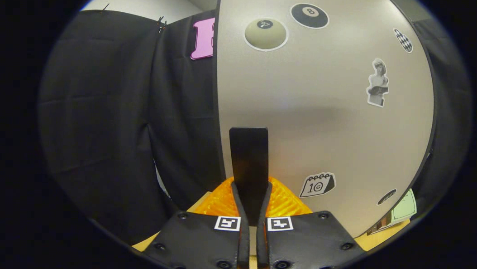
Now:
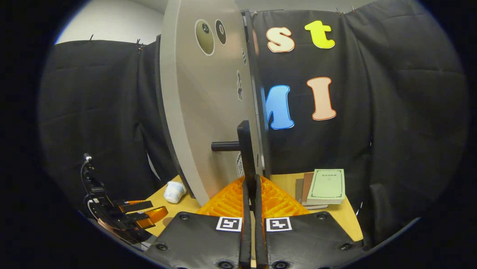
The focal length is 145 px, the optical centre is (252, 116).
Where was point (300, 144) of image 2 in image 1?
hidden
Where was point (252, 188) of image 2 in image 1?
on the gripper
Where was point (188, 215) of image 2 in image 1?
on the gripper
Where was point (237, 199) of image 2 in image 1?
on the gripper
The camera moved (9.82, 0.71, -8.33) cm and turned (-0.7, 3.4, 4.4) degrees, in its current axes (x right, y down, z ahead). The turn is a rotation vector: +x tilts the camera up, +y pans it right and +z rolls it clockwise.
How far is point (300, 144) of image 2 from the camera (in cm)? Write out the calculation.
In image 1: hidden, so can't triangulate
Depth by eye ~ 58.6 cm
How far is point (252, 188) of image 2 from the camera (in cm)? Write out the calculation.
In image 1: it moves with the camera, so can't triangulate
Depth by eye ~ 10.9 cm
